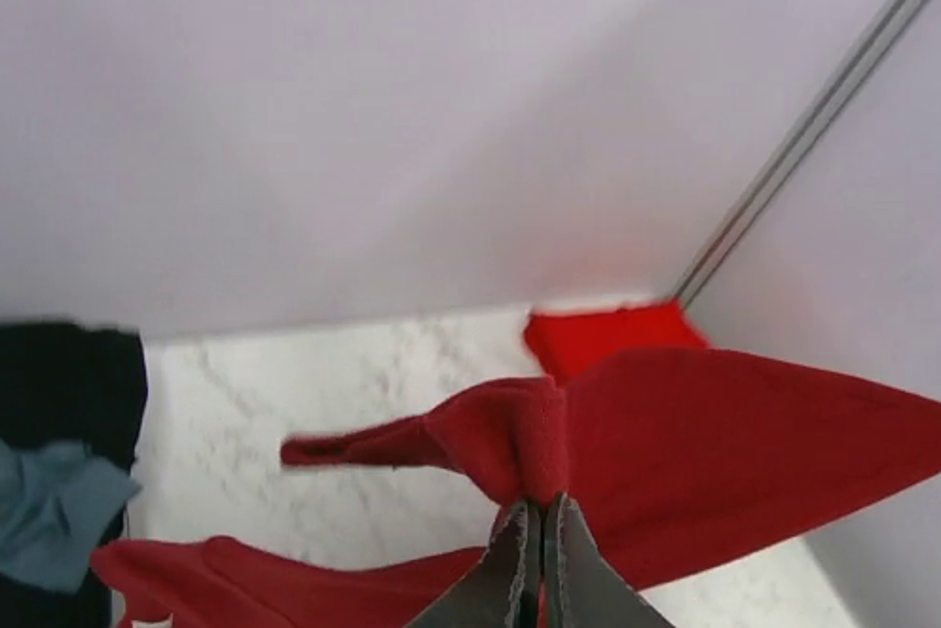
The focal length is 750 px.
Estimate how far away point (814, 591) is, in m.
0.91
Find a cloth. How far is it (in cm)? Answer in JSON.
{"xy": [29, 511], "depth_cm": 53.8}
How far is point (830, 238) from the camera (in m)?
0.92
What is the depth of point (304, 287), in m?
0.77
